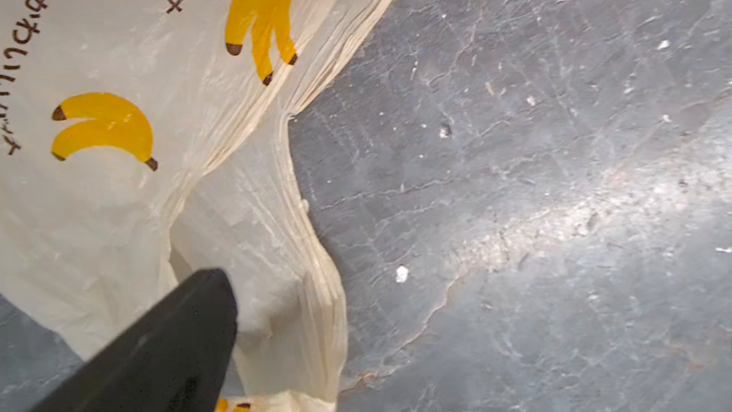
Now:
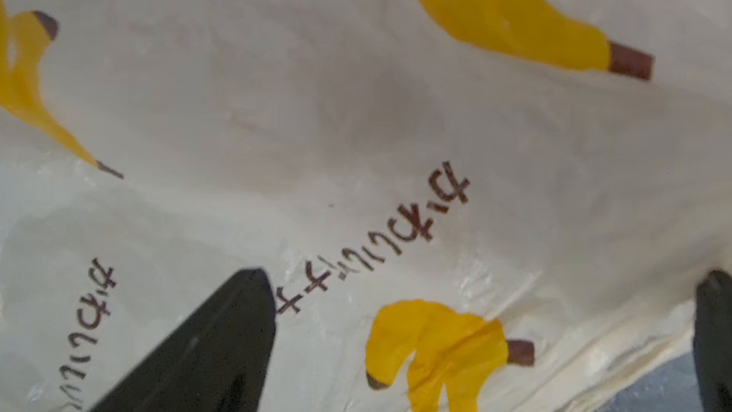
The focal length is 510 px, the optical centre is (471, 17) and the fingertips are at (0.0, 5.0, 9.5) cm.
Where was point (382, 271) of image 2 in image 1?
out of view
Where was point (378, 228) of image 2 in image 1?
out of view
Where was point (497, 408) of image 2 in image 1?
[300, 19]
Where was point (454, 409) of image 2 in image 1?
[279, 41]
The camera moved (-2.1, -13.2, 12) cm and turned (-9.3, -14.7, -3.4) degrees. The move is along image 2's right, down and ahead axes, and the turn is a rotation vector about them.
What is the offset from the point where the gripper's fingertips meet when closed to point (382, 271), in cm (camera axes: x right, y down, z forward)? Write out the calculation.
Same point in image 1: out of view, so can't triangulate
Depth by eye ≈ 12.9 cm
Right of the camera ≈ -2.3 cm
Down from the camera ≈ 6.0 cm
Offset = (right, down, depth) - fingertips = (-2.3, 6.0, 12.9) - (0.0, 5.0, 9.5) = (-2.3, 1.0, 3.4) cm
Would closing now pinch that exact spot? no
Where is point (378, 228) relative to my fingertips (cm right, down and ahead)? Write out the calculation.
Same point in image 1: out of view, so can't triangulate
Depth by eye ≈ 12.5 cm
Right of the camera ≈ -2.3 cm
Down from the camera ≈ 4.9 cm
Offset = (right, down, depth) - fingertips = (-2.3, 4.9, 12.5) - (0.0, 5.0, 9.5) = (-2.3, -0.1, 3.0) cm
Would closing now pinch that exact spot? no
